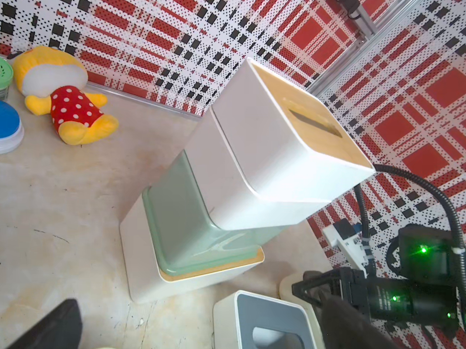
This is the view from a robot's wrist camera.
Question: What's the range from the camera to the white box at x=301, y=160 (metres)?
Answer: 0.202 metres.

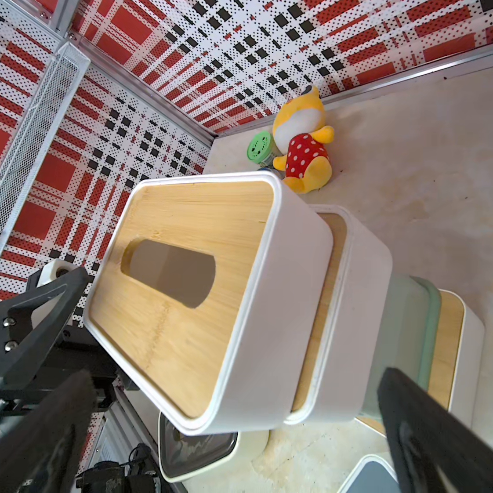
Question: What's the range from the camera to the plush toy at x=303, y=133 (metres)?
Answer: 0.528 metres.

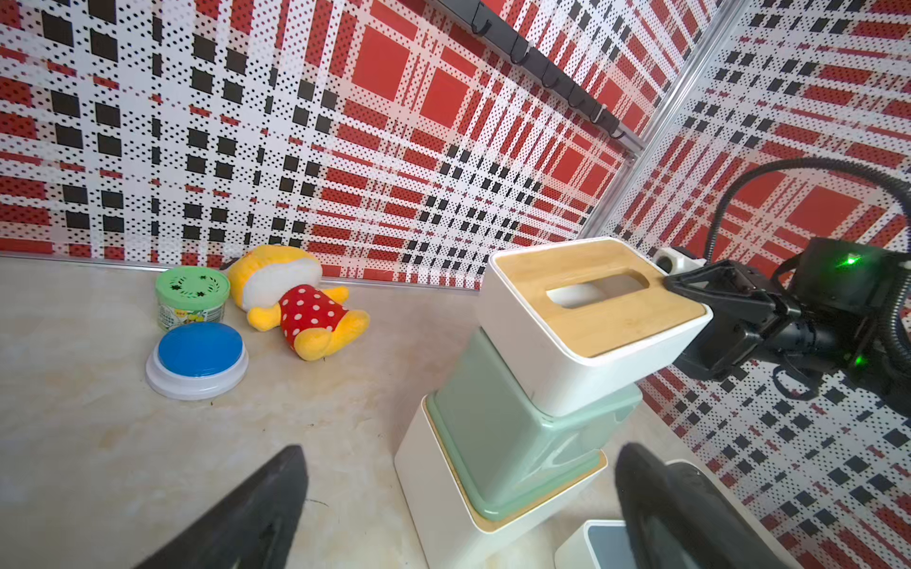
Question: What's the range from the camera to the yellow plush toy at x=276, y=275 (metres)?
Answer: 0.426 metres.

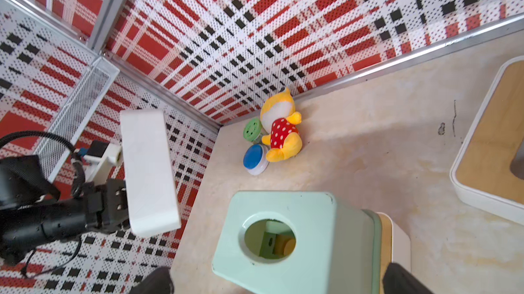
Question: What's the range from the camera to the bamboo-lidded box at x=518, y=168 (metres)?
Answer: 0.247 metres.

